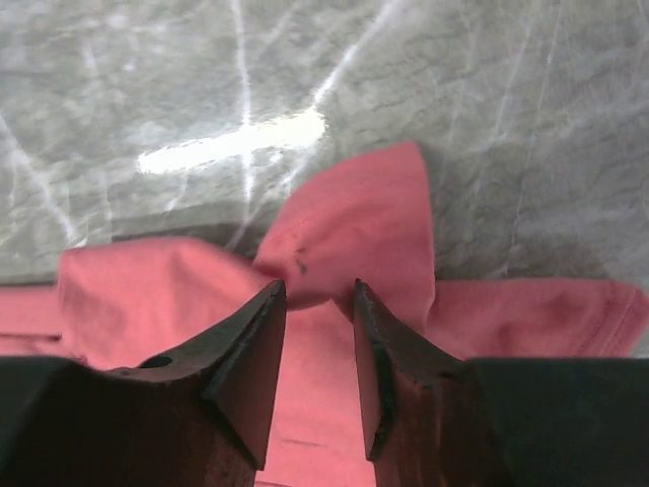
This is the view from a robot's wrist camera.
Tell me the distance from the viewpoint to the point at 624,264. Roughly 0.163 m from the viewpoint.
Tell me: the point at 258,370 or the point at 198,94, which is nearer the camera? The nearer one is the point at 258,370.
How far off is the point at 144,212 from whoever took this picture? About 0.200 m.
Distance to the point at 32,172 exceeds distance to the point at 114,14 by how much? That's about 0.032 m.
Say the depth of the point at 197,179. Around 0.189 m.
